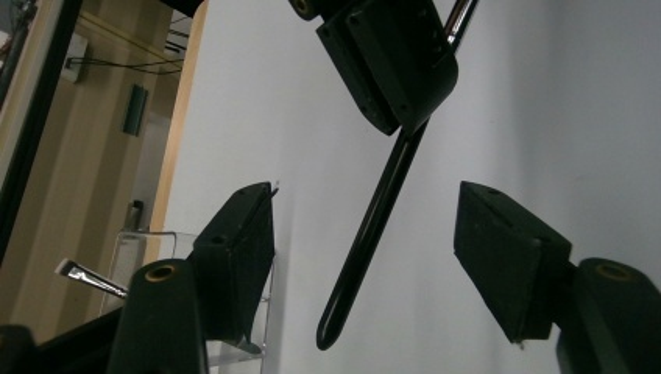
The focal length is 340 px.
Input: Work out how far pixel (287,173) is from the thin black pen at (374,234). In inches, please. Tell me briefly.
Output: Around 7.7 inches.
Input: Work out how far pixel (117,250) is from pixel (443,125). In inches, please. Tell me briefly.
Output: Around 9.4 inches.
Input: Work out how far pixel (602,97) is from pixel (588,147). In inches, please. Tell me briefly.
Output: Around 1.0 inches.
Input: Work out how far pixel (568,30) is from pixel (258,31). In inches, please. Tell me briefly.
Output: Around 12.2 inches.
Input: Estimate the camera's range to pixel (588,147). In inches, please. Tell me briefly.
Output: Depth: 6.1 inches.
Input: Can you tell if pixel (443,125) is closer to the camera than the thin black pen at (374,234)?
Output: no
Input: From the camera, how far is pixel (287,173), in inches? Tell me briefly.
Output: Maybe 11.5 inches.
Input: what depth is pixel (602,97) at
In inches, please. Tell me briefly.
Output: Close to 6.2 inches.
